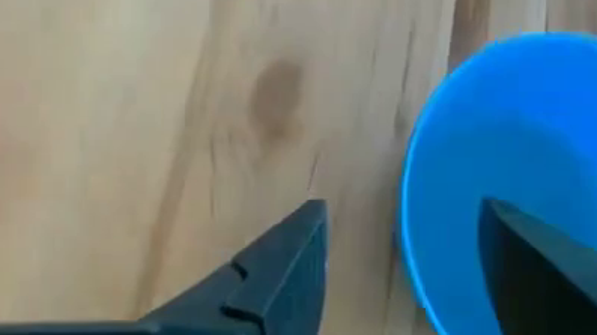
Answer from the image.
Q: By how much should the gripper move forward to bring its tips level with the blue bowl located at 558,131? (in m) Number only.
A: 0.081
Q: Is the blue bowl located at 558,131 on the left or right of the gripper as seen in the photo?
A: right
